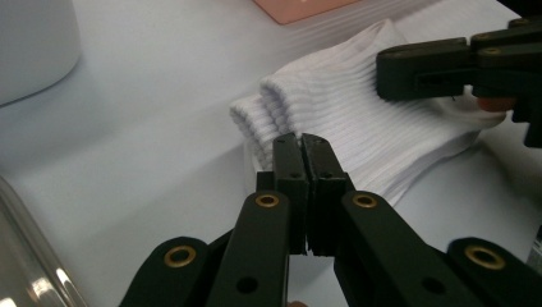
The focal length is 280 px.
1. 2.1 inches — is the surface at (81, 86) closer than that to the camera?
no
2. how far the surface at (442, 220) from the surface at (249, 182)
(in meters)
around 0.102 meters
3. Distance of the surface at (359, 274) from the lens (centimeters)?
around 6.6 centimeters
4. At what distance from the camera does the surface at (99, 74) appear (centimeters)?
around 13.1 centimeters
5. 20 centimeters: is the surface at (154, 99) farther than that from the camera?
no
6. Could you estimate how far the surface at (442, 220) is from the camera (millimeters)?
around 141 millimeters
